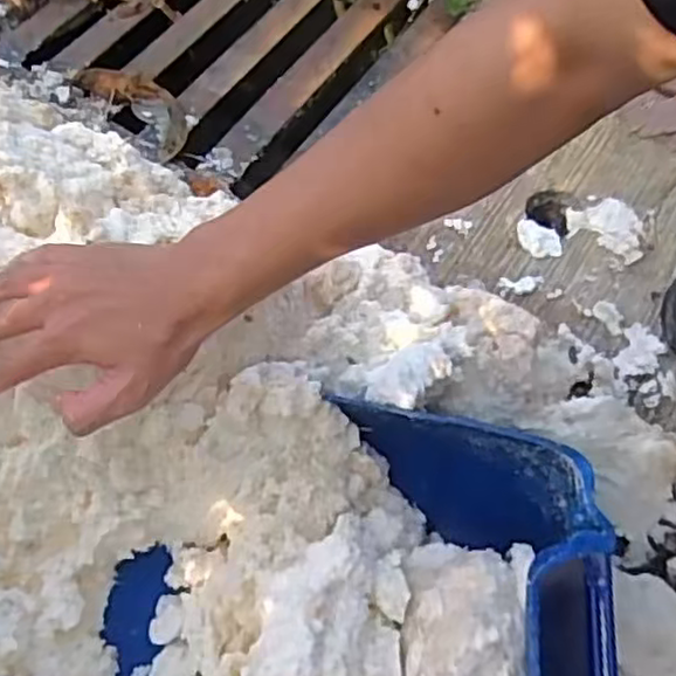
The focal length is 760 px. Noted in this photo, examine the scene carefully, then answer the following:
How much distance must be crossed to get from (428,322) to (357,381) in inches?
2.79

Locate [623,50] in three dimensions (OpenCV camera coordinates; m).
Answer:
(0.116, -0.119, 0.311)

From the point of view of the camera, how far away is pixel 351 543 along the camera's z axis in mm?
526

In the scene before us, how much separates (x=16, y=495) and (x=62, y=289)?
0.176 metres

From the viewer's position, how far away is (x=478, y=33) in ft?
1.109

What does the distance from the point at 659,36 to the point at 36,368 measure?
1.176 ft

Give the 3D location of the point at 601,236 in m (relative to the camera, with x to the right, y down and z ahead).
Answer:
(0.241, -0.099, 0.726)

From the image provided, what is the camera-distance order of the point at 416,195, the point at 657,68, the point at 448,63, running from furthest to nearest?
the point at 416,195 > the point at 448,63 > the point at 657,68

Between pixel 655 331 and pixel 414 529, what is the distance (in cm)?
27.4

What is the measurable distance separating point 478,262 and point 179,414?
315mm

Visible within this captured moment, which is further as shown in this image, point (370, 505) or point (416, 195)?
point (370, 505)

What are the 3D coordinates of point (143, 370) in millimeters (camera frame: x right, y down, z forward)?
(-114, 16, 438)

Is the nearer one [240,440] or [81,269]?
[81,269]

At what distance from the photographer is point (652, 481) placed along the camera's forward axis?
584mm

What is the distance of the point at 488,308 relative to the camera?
23.23 inches

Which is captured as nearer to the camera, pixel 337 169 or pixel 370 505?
pixel 337 169

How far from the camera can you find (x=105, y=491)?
538 mm

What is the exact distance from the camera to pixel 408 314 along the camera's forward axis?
59.6 cm

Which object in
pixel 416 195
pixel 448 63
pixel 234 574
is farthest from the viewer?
pixel 234 574

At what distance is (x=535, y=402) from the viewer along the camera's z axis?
0.589 m

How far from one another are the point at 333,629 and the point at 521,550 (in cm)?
13.6

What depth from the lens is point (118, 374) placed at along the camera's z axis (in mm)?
436

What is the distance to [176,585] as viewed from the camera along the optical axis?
57.3cm
